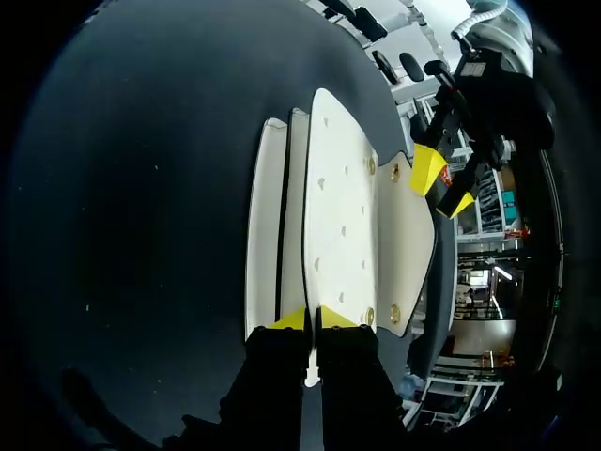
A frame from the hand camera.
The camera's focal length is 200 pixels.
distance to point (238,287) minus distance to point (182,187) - 1.0 in
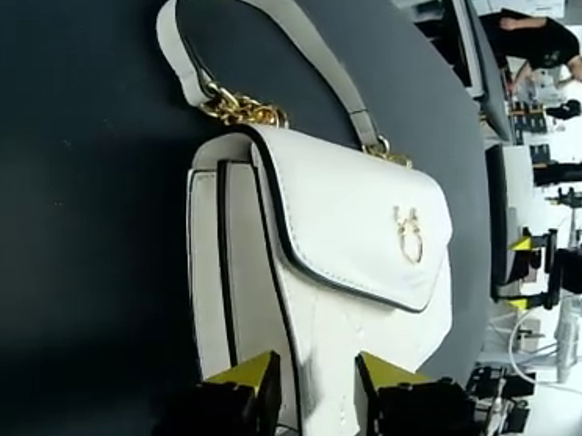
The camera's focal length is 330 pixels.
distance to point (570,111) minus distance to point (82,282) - 130.2 in
